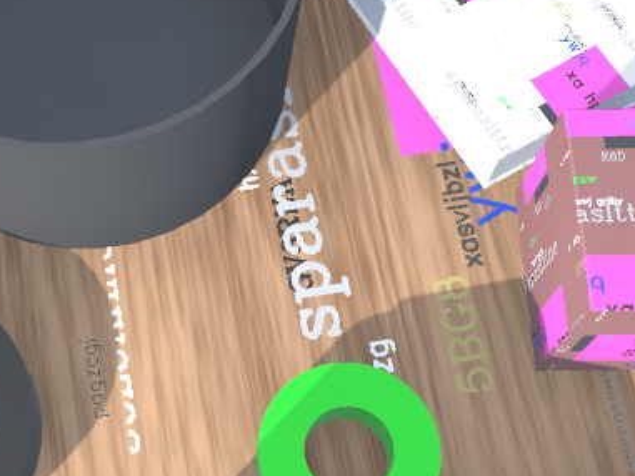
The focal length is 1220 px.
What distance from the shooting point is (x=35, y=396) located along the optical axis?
0.441 meters

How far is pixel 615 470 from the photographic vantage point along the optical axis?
46.1 centimetres

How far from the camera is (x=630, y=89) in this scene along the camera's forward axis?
498mm

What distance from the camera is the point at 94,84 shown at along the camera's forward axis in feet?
1.637

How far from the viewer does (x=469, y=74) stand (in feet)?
1.593

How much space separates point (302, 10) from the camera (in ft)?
1.719

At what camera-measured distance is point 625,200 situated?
419 millimetres
